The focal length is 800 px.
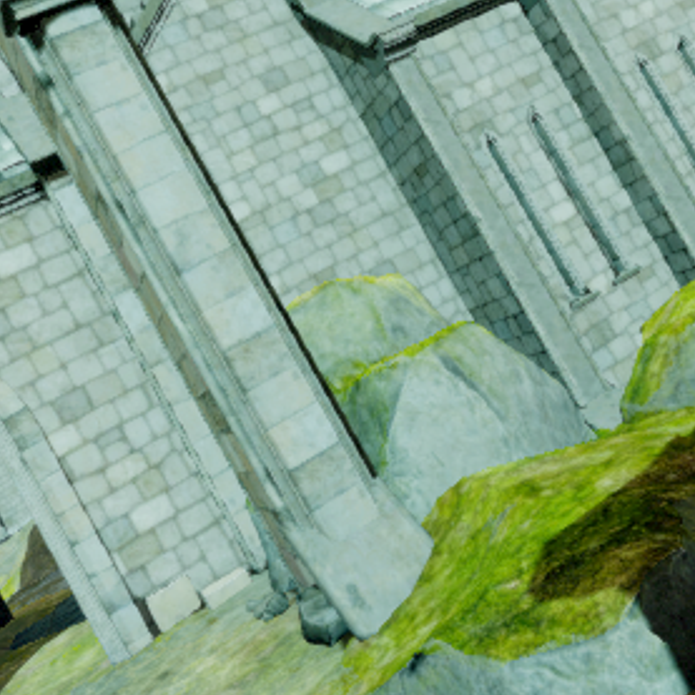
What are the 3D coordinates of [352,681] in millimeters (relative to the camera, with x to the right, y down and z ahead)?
(11, 2243, 5531)

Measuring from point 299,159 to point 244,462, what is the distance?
22.6ft

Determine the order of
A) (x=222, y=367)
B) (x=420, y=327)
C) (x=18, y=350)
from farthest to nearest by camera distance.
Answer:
(x=18, y=350), (x=420, y=327), (x=222, y=367)

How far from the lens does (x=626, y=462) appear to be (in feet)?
17.8

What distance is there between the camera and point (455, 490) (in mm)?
6617

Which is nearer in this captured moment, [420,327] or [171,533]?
[420,327]

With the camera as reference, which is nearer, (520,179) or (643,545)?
(643,545)

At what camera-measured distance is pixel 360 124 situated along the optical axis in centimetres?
1326

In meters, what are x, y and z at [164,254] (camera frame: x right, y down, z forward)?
(-1.49, -0.76, 6.35)

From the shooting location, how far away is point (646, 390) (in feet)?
25.3

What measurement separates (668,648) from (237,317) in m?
3.88

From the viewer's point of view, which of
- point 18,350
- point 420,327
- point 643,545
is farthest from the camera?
point 18,350

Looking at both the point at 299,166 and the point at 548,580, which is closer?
the point at 548,580

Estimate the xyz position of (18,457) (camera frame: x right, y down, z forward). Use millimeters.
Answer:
(-4024, 1324, 9575)

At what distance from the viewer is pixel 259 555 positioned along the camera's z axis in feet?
32.9

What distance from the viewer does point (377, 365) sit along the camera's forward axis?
24.6 ft

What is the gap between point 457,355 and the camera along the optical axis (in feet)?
24.6

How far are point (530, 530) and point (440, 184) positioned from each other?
26.1 feet

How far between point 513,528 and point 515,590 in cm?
110

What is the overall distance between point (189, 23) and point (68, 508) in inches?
307

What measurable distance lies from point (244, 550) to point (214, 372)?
418 centimetres

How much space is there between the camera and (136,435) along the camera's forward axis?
33.1 feet

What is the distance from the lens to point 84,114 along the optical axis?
6.36 metres
